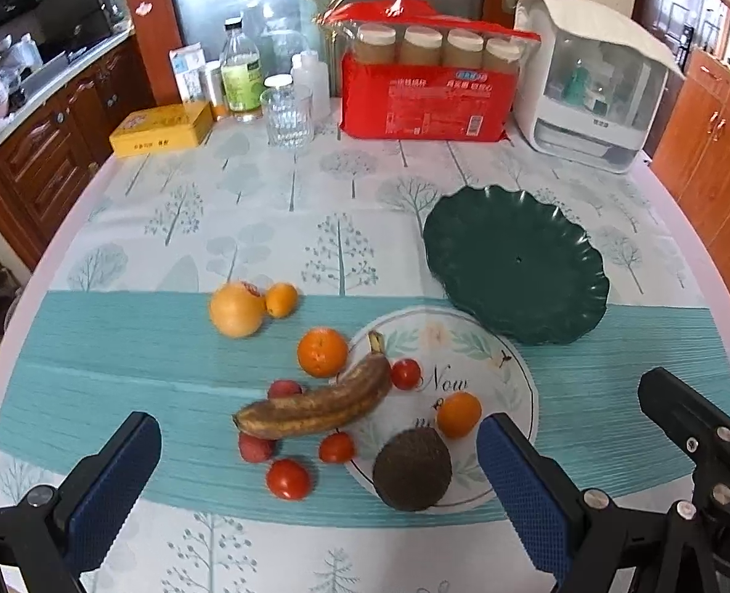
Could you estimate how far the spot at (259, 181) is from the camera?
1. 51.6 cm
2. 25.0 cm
1.
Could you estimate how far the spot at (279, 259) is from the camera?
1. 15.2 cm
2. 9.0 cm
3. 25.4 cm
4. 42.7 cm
4.
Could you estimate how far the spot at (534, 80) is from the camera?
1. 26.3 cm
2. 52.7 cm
2.
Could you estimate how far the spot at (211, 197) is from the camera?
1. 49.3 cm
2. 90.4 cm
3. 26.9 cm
1.
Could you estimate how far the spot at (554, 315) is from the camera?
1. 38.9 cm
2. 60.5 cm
1.
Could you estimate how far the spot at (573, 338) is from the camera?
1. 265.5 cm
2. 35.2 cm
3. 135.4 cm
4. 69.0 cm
2.
